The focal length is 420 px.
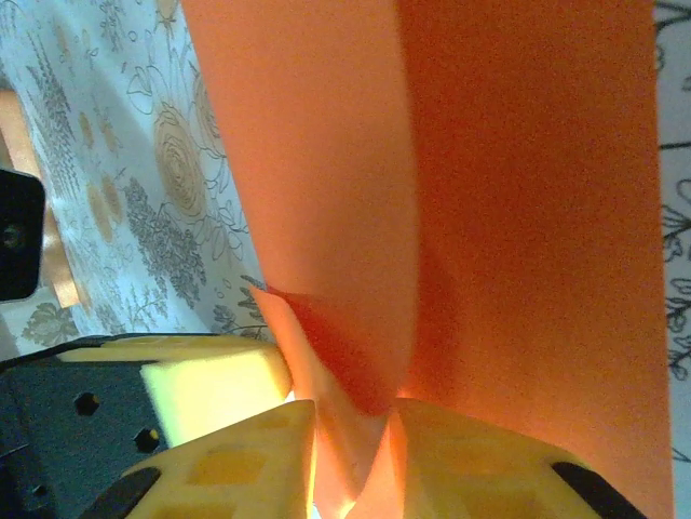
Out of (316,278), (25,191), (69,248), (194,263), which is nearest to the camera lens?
(316,278)

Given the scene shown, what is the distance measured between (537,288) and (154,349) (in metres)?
0.106

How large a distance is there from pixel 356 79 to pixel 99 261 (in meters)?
0.297

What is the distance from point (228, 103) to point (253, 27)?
0.024 m

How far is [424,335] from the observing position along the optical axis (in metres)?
0.088

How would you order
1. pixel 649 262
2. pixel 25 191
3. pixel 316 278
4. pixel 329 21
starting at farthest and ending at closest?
pixel 25 191, pixel 316 278, pixel 329 21, pixel 649 262

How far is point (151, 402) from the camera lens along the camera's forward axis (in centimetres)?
9.6

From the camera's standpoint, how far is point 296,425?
0.077 meters

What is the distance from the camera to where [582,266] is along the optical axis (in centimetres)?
6.0

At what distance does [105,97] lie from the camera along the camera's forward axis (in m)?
0.190

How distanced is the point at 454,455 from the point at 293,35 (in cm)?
8.7

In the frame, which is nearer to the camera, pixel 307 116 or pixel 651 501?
pixel 651 501

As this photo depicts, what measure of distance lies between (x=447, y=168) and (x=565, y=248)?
2.3 cm

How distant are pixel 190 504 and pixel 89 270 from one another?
0.360m

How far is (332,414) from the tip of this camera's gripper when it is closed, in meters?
0.024

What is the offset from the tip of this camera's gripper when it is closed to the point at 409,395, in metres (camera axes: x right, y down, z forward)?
(0.013, -0.004, 0.004)

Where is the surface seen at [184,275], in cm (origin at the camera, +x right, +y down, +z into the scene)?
(-7.2, 0.7, 18.4)

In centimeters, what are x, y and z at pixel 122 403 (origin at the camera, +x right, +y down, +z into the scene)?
(-5.2, 3.4, 9.7)

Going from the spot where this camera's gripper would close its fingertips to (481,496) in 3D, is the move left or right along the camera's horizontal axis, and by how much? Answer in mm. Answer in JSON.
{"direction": "right", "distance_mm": 17}

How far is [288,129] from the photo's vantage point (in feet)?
0.327

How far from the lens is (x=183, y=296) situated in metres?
0.193

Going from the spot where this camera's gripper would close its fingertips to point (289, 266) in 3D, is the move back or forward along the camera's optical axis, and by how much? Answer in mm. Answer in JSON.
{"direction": "forward", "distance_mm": 25}

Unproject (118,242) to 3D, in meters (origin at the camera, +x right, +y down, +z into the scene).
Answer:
(-0.139, -0.010, 0.252)

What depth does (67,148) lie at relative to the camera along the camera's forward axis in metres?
0.276

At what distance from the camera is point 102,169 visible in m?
0.230

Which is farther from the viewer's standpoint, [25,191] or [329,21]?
[25,191]
